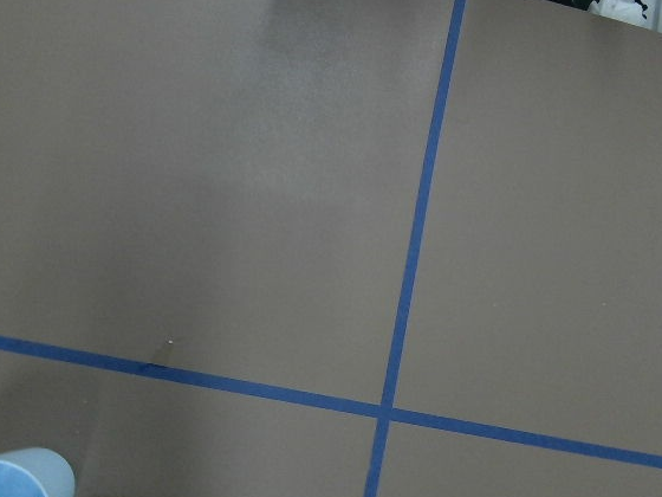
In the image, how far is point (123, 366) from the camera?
0.41 metres

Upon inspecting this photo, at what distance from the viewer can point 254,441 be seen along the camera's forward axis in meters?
0.41

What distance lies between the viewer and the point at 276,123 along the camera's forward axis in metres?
0.43

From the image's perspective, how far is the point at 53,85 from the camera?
0.41m

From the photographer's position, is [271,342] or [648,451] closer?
[271,342]

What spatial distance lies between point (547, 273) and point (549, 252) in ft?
0.06

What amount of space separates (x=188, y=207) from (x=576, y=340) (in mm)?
329

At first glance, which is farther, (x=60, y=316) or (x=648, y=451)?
(x=648, y=451)

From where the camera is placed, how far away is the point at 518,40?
1.508 feet

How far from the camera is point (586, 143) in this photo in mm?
461

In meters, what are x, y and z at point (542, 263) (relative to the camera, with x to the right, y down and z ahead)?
(0.173, 0.012, 0.449)

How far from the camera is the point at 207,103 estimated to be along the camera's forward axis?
1.396 feet

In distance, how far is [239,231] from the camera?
0.42 metres

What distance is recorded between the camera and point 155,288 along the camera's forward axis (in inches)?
16.21

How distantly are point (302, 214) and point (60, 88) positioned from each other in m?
0.21

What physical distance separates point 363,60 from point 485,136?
0.387 feet

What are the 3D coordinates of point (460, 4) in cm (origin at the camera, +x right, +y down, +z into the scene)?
(10.9, -20.5, 45.6)

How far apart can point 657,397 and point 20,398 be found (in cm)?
49.9

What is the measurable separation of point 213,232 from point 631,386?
1.185 ft

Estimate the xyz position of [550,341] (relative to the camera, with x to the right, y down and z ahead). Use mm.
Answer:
(178, 75, 445)
